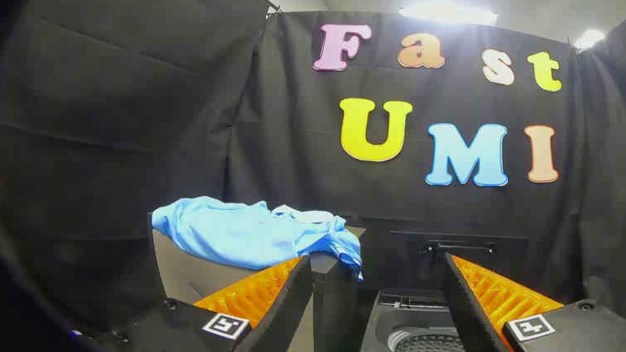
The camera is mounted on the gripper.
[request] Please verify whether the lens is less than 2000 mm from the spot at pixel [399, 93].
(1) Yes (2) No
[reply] 1
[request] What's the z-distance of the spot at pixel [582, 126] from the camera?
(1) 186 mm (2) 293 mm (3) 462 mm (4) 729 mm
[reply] 4
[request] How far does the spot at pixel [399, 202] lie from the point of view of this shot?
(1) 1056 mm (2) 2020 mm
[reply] 1
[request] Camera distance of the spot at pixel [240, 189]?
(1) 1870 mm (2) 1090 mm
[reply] 2
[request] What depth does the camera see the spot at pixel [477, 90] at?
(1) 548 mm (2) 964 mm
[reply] 2
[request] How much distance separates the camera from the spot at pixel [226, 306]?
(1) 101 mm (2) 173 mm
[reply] 1
